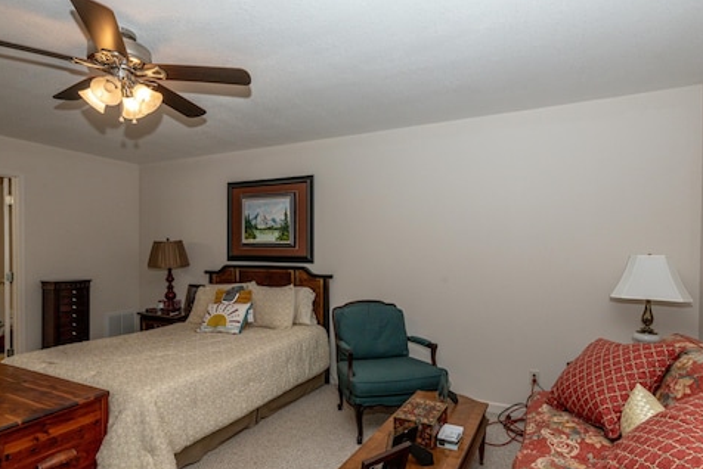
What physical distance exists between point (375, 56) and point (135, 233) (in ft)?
14.1

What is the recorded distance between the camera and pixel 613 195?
313 cm

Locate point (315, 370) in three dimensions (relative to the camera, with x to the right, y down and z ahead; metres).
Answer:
(-0.34, 1.27, 3.80)

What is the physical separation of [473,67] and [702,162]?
1.73m

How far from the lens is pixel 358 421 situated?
2859 millimetres

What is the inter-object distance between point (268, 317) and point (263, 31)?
98.0 inches

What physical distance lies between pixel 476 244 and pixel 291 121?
6.20 ft

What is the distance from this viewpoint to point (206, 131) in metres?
3.92

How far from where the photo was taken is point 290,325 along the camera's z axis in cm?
382

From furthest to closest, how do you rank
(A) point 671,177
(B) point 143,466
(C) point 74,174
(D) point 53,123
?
(C) point 74,174 → (D) point 53,123 → (A) point 671,177 → (B) point 143,466

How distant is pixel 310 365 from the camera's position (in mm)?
3732

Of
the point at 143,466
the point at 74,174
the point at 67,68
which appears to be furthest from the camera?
the point at 74,174

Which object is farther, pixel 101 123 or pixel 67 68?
pixel 101 123

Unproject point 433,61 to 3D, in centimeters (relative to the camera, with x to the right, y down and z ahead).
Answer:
(47, -100, 251)

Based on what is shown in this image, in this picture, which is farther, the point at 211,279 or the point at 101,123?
the point at 211,279

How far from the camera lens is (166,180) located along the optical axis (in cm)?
522

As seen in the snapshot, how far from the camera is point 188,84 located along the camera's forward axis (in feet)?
9.15

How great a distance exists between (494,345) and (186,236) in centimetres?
368

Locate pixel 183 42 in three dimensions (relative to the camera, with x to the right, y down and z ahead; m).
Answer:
(-0.88, -1.00, 2.20)

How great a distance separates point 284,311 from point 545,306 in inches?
87.4

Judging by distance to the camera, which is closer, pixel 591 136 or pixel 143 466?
pixel 143 466

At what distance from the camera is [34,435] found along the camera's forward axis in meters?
1.92

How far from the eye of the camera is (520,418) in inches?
129
